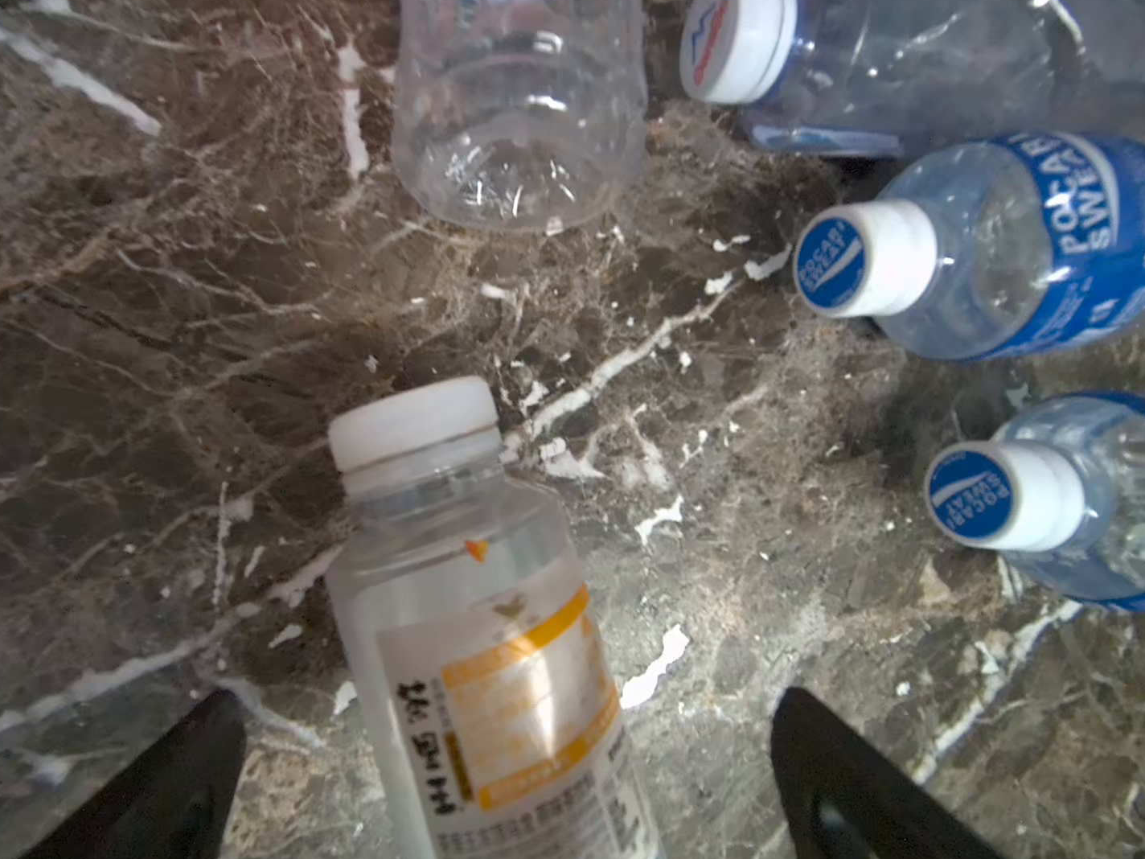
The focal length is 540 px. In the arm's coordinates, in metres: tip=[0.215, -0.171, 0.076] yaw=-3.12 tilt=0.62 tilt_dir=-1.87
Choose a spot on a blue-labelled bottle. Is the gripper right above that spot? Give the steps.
Blue-labelled bottle: at (896, 51)
Spot straight below the gripper: (491, 708)
Gap right in the image: about 0.119 m
Gap up in the image: about 0.150 m
Image right, in the arm's axes = (cos(yaw), sin(yaw)) = (cos(-3.12), sin(-3.12)) = (-1.000, -0.022)
Image up, in the arm's axes = (-sin(yaw), cos(yaw)) = (0.022, -1.000)
Move = gap right * image right + gap up * image up = 0.119 * (-1.000, -0.022) + 0.150 * (0.022, -1.000) = (-0.116, -0.153) m
Target = tip + move = (0.215, -0.171) + (-0.116, -0.153) = (0.099, -0.324) m
Distance to move = sqrt((-0.116)^2 + (-0.153)^2) = 0.192 m
Lined up (within 0.02 m)? 0.192 >= 0.02, so no
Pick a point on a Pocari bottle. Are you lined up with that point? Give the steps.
Pocari bottle: at (1126, 494)
Spot straight below the gripper: (491, 708)
Gap right in the image: about 0.185 m
Gap up in the image: about 0.034 m
Image right, in the arm's axes = (cos(yaw), sin(yaw)) = (cos(-3.12), sin(-3.12)) = (-1.000, -0.022)
Image up, in the arm's axes = (-sin(yaw), cos(yaw)) = (0.022, -1.000)
Move = gap right * image right + gap up * image up = 0.185 * (-1.000, -0.022) + 0.034 * (0.022, -1.000) = (-0.184, -0.038) m
Target = tip + move = (0.215, -0.171) + (-0.184, -0.038) = (0.031, -0.209) m
Distance to move = sqrt((-0.184)^2 + (-0.038)^2) = 0.188 m
Lined up (within 0.02 m)? 0.188 >= 0.02, so no
